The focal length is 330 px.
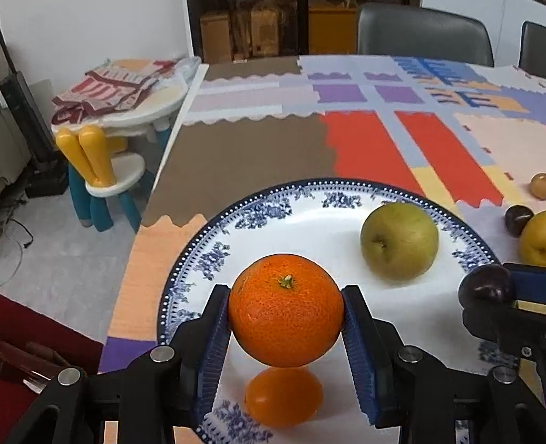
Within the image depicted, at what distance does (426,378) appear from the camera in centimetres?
6.4

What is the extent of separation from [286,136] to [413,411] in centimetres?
30.3

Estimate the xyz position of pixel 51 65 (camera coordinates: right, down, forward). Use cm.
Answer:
(-116.1, -79.4, 125.0)

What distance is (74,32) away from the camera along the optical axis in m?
1.155

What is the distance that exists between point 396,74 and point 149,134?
86.4 cm

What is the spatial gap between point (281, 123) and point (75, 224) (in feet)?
4.392

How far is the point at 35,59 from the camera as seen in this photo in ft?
3.941

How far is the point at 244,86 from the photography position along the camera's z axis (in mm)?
443

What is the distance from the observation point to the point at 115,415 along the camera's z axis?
64mm

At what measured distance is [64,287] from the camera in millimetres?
1056

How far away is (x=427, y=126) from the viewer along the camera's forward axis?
13.27 inches

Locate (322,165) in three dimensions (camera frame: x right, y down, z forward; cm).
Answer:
(4.4, -5.1, 28.8)

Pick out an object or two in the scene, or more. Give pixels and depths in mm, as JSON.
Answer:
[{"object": "small mandarin", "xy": [284, 396], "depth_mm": 123}, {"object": "green pear", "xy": [399, 241], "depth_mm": 164}, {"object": "blue-and-white plate", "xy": [205, 259], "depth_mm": 203}]

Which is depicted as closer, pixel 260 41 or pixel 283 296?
pixel 283 296

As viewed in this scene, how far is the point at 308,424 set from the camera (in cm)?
13.2

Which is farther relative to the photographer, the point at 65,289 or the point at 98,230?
the point at 98,230

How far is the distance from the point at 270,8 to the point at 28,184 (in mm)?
1559

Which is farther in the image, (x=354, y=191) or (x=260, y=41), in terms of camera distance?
(x=260, y=41)
